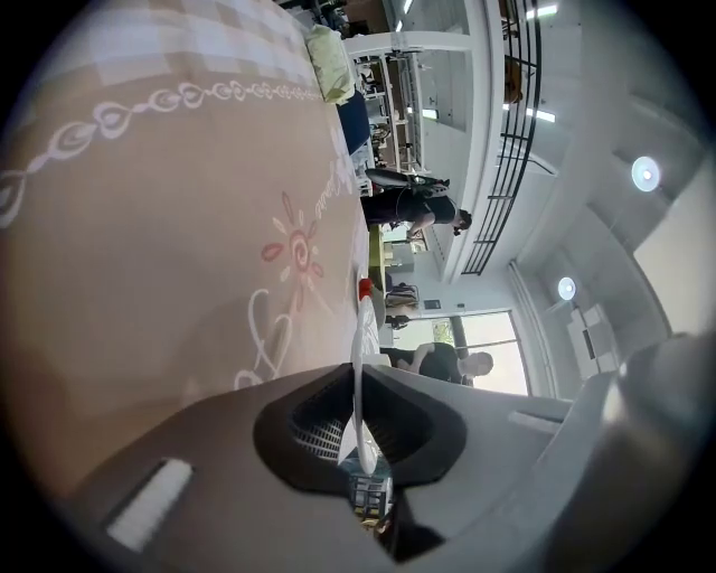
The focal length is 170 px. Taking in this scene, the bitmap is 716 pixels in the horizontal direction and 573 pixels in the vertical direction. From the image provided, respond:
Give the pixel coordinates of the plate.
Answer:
[360, 337]

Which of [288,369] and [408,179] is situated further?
[408,179]

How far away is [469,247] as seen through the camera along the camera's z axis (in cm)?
355.6

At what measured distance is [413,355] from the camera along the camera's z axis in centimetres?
124.3

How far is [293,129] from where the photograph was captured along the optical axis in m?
0.148

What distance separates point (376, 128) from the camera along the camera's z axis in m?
2.107

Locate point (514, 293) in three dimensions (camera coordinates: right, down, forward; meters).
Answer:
(4.687, 0.342, 4.019)

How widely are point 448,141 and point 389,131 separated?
1.506 meters

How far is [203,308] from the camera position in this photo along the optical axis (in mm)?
66

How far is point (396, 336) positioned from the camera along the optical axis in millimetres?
4286

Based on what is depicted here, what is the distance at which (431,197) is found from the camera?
1.411 m

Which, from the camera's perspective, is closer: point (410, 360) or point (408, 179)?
point (410, 360)

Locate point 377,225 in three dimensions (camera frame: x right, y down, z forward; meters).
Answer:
(0.221, -0.631, 1.815)

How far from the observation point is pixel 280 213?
5.28 inches

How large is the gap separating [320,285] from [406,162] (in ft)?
11.622

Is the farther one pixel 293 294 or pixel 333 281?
pixel 333 281

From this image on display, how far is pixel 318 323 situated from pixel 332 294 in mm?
62

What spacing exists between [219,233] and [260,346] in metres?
0.075
